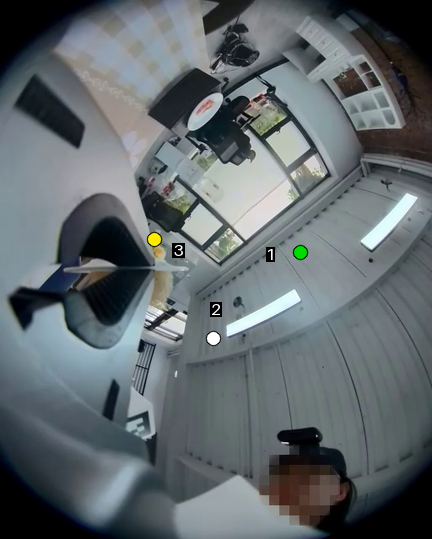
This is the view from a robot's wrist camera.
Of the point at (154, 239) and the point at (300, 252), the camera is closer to the point at (154, 239).
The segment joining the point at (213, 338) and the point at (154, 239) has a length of 2.55 m.
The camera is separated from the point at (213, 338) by 2.47 m.
